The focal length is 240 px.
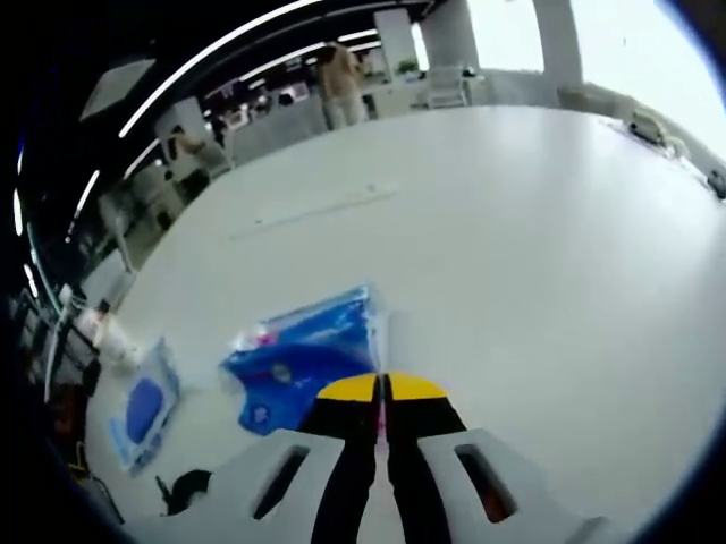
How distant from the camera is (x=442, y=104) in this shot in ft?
7.86

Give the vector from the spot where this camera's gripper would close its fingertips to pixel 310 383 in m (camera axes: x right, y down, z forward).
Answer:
(-0.053, 0.023, 0.017)

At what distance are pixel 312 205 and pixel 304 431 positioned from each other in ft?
1.15

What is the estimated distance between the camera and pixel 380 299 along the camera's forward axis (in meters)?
0.21

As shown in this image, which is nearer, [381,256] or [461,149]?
[381,256]

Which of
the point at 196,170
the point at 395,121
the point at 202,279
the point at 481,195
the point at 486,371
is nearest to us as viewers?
the point at 486,371

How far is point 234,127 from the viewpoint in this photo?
256.0 cm

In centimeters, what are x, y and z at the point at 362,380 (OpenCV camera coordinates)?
(-0.4, 4.8, 9.3)

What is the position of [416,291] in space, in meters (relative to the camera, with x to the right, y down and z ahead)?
(0.038, 0.022, 0.205)

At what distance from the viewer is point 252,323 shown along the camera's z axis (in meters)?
0.22

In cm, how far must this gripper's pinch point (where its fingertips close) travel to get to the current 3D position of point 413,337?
5.2

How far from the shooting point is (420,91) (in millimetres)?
2454

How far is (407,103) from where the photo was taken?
2530 mm

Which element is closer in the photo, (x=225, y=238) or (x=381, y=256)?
(x=381, y=256)

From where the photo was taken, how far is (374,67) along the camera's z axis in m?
2.93

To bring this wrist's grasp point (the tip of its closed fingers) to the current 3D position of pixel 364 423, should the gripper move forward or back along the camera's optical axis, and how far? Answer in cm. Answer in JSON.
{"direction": "back", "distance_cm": 6.1}

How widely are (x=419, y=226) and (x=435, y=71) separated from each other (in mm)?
2982

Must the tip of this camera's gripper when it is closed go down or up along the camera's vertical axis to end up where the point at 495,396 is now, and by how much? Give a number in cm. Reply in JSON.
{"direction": "down", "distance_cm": 3.0}

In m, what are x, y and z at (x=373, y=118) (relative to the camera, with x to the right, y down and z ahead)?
(0.011, -1.797, 2.536)

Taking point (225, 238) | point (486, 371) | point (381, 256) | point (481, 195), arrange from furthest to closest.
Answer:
point (225, 238)
point (481, 195)
point (381, 256)
point (486, 371)

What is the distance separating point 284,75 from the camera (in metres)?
2.23

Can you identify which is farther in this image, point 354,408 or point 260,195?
point 260,195

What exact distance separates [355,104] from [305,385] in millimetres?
2642

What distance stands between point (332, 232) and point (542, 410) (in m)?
0.29

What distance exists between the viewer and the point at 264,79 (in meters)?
2.22

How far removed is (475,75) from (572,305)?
331.1 cm

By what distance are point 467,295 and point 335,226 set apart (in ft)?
0.63
